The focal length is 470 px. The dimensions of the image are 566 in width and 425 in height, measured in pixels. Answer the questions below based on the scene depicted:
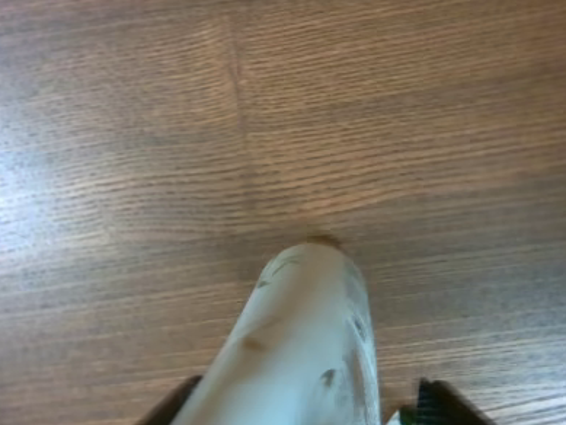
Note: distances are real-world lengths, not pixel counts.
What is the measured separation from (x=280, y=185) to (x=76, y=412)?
163mm

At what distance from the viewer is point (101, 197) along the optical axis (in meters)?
0.244

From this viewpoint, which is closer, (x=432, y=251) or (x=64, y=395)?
(x=432, y=251)

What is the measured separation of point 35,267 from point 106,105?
90 millimetres

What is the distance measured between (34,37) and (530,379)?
303 mm

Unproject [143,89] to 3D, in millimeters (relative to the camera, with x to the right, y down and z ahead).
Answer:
(-67, -59, 236)

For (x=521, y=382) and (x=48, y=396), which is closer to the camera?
(x=521, y=382)

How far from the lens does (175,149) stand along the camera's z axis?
0.238 m

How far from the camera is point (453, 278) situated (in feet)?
0.767

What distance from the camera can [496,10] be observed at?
0.219m

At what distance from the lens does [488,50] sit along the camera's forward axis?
22.1 cm

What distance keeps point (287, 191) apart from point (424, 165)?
0.069 m

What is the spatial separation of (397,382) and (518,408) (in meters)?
0.067

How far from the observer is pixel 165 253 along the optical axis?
24.4 centimetres

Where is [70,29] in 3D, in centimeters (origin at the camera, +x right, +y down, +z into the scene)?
(-10.0, -8.7, 23.6)

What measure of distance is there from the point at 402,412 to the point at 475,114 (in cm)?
15.7

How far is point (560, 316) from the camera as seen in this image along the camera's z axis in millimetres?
231

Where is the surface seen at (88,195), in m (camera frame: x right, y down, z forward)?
(-0.096, -0.008, 0.244)

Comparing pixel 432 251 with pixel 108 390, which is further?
pixel 108 390

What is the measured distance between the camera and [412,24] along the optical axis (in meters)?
0.223

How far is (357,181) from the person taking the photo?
232 mm
